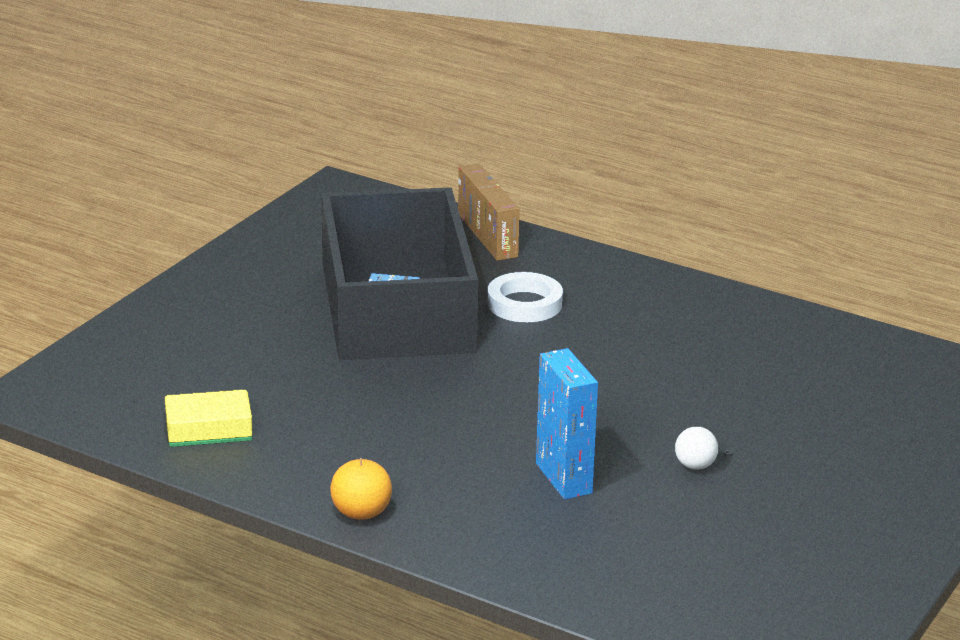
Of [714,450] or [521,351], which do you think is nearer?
[714,450]

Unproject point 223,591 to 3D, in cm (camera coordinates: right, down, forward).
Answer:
(-48.8, 51.6, 431.2)

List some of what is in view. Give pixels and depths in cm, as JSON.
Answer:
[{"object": "box", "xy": [566, 423], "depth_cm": 289.6}, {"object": "ball", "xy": [696, 448], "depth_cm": 298.4}]

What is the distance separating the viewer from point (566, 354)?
2.94m

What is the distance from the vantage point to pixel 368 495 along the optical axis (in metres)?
2.86

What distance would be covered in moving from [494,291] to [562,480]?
51.8cm

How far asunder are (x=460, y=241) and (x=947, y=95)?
11.237ft

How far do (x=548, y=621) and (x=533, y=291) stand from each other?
0.82 m

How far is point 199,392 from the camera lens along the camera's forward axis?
316.8 cm

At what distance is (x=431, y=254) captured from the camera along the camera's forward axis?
11.534ft

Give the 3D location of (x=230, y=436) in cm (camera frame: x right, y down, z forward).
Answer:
(-33.6, 15.7, 305.1)

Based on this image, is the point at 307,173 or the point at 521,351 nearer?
the point at 521,351

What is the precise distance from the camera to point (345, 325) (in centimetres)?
322.5

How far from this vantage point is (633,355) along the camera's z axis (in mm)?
3279

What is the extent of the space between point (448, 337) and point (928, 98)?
11.381 ft

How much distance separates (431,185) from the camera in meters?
5.86

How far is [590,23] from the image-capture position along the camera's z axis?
678.9 cm

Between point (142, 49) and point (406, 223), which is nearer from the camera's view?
point (406, 223)
